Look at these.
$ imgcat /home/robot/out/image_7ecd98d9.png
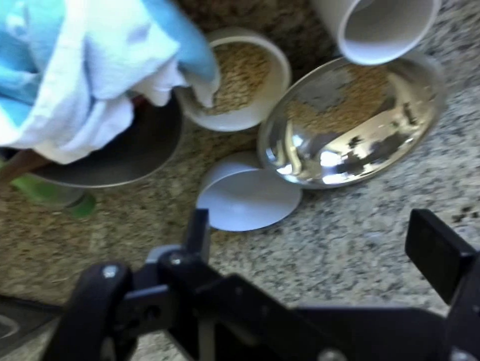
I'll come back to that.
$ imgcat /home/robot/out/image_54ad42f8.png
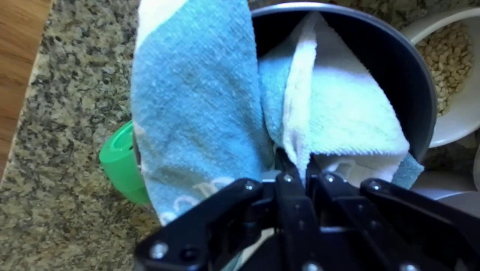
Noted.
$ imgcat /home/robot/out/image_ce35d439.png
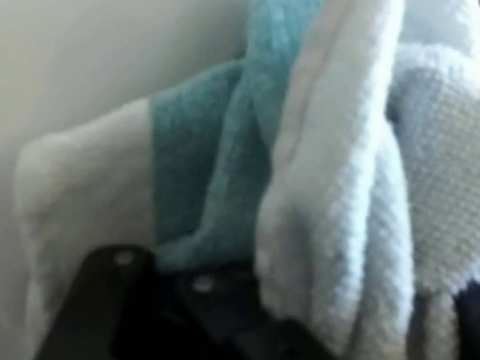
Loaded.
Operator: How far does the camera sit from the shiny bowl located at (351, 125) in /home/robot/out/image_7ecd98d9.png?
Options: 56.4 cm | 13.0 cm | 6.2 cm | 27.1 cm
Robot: 56.4 cm
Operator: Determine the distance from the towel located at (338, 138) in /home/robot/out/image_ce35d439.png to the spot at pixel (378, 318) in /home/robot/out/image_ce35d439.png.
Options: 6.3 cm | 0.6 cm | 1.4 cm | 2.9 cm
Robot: 2.9 cm
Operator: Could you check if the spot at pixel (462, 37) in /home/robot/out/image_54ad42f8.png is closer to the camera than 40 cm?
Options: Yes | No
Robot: Yes
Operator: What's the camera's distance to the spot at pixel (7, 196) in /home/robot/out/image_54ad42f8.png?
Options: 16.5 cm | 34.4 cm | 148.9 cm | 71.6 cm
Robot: 34.4 cm
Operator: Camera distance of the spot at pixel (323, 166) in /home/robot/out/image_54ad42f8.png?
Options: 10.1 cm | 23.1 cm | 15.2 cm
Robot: 15.2 cm
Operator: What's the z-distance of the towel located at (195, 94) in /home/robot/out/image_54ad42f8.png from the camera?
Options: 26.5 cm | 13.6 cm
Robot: 13.6 cm
